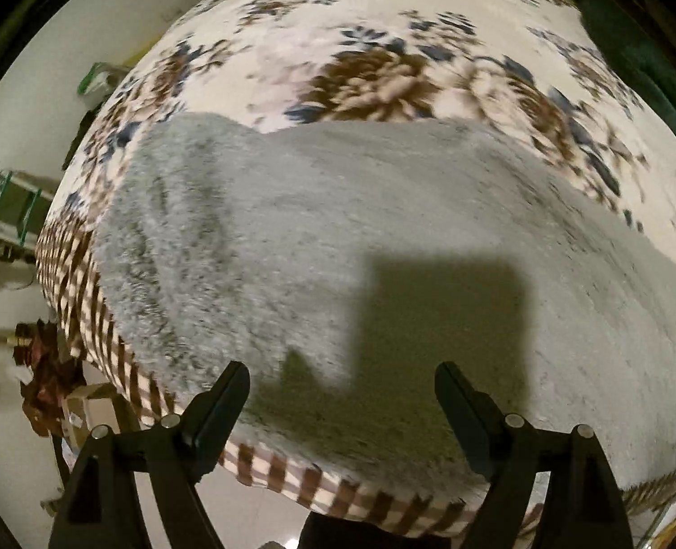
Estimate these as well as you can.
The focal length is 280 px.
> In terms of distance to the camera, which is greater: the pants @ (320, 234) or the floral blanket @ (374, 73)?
The floral blanket is deeper.
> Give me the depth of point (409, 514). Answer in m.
About 0.150 meters from the camera.
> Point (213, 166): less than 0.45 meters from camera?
Yes
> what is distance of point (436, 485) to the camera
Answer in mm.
144 millimeters, roughly.
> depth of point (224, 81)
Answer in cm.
It's about 28.4 centimeters away.
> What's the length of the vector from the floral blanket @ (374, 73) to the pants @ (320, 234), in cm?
Straight line: 20.8 centimeters.
